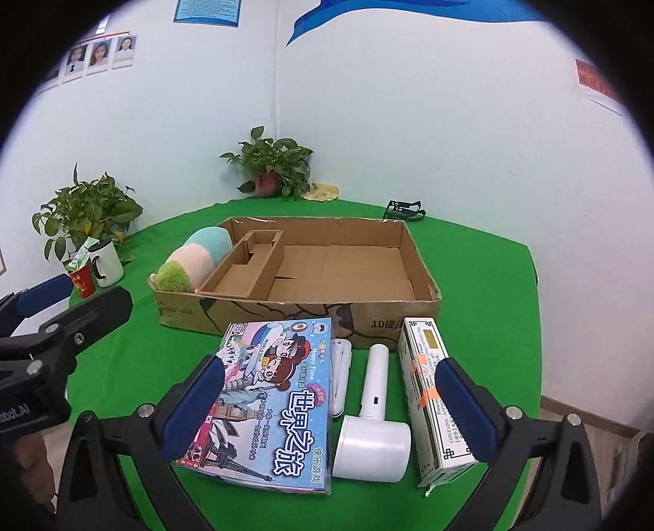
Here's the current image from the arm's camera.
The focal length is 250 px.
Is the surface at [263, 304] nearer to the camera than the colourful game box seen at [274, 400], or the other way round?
the colourful game box seen at [274, 400]
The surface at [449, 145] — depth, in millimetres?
around 775 mm
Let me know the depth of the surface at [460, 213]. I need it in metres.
around 0.871 m
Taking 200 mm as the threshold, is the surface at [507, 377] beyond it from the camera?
yes
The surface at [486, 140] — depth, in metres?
around 0.673 m
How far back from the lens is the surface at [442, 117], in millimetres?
around 736 mm
